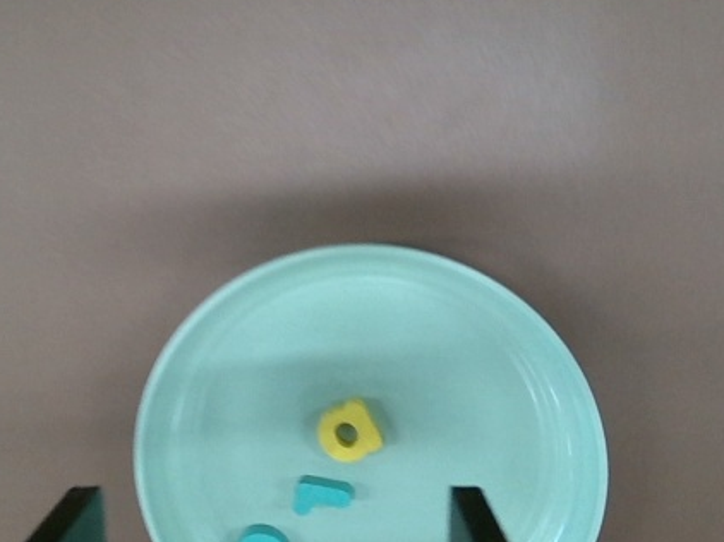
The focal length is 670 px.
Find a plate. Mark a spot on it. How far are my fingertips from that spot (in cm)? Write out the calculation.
Where the fingertips would meet: at (277, 507), depth ≈ 16.4 cm
Plate: at (476, 395), depth ≈ 28.2 cm
Forward = object depth - fingertip depth = 28.2 - 16.4 = 11.8 cm
Right of the fingertips ≈ 7.7 cm
Down from the fingertips ≈ -0.3 cm
Straight-line distance = √(forward² + right² + down²) = √(11.8² + 7.7² + (-0.3)²) = 14.1 cm
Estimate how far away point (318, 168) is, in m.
0.282
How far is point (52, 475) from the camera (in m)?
0.319
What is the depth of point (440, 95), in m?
0.272
